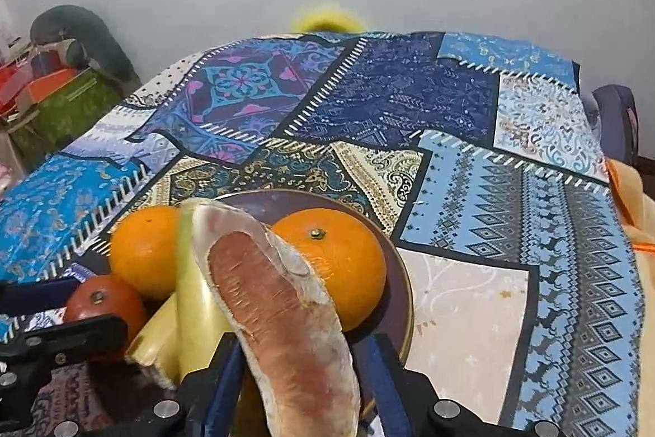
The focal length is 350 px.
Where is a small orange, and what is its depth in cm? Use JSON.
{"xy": [336, 244], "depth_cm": 15.5}
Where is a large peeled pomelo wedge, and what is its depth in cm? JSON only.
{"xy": [277, 304], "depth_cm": 12.4}
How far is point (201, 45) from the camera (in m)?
1.149
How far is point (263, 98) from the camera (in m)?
0.385
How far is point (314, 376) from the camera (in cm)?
11.9
